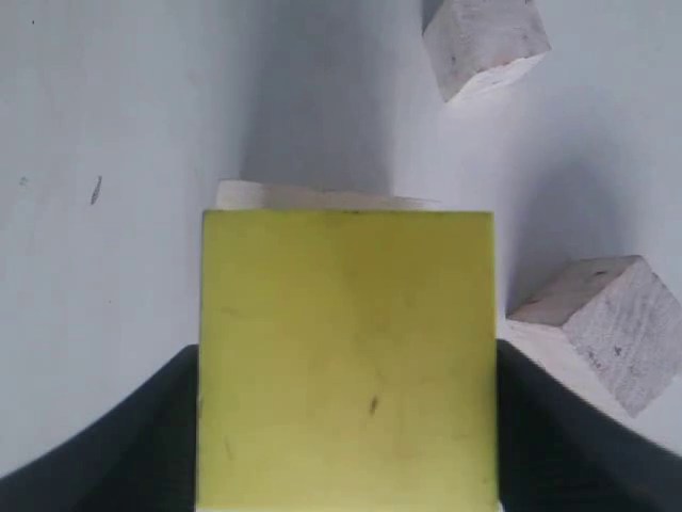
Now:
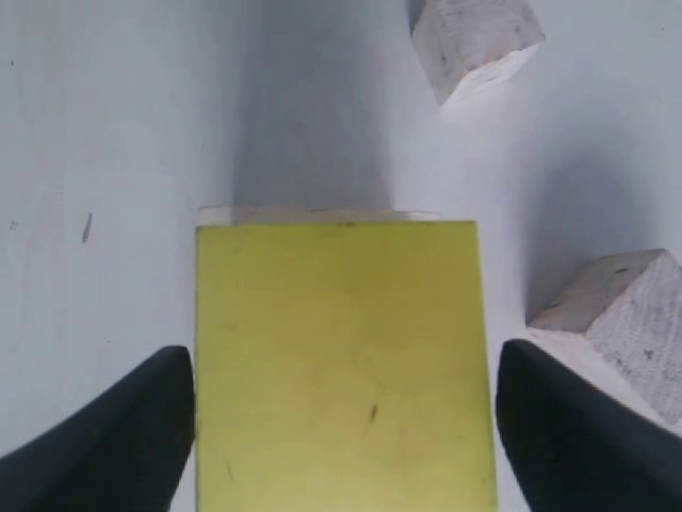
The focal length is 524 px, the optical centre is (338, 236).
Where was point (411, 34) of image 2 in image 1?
[423, 34]
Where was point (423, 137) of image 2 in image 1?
[426, 131]
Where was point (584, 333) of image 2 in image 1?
[560, 327]
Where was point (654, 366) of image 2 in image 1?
[622, 362]
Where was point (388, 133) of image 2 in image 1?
[393, 125]
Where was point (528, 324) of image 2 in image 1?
[507, 317]
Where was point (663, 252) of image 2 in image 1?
[639, 258]
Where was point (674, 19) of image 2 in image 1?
[669, 41]
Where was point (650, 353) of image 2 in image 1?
[619, 350]
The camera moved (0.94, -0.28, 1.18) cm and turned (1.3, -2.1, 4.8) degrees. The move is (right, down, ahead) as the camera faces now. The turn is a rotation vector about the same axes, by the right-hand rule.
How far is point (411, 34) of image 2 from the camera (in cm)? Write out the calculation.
Same point in image 1: (423, 34)
Lens distortion: small
With the camera's turn undone = (423, 34) rotated by (-1.3, 2.1, -4.8) degrees = (425, 39)
Shift in x = 425 - 411 = 14 px
Pixels from centre = 425 - 338 = 87 px
Depth = (focal length * move right - pixels from centre * move ahead) / shift = (524 * 0.94 - 87 * 1.18) / 14 = (492.56 - 102.66) / 14 = 389.9 / 14 = 27.8 cm
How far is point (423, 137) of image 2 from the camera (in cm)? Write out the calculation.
Same point in image 1: (426, 131)
Lens distortion: small
With the camera's turn undone = (426, 131) rotated by (-1.3, 2.1, -4.8) degrees = (437, 135)
Shift in x = 437 - 423 = 14 px
Pixels from centre = 437 - 338 = 99 px
Depth = (focal length * move right - pixels from centre * move ahead) / shift = (524 * 0.94 - 99 * 1.18) / 14 = (492.56 - 116.82) / 14 = 375.74 / 14 = 26.8 cm
